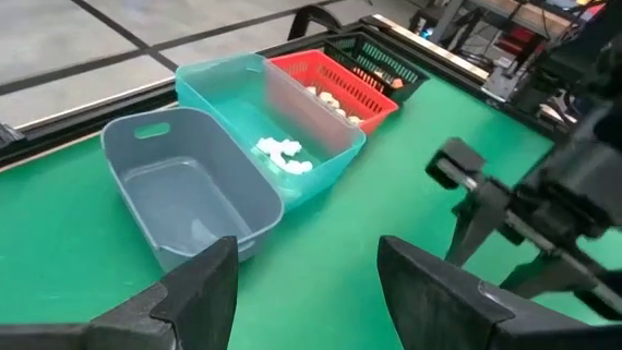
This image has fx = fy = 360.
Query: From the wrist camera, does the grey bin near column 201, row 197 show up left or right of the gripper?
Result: Left
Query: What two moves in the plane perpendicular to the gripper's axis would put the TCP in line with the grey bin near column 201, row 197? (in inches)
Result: 3.3in left, 2.6in down
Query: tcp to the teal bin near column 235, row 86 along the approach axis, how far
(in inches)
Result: 14.5in
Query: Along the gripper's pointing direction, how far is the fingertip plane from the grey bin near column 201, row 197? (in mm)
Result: 221mm
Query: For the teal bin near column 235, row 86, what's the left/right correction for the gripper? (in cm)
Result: 6.4cm left
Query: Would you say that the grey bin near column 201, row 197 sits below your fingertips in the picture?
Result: No
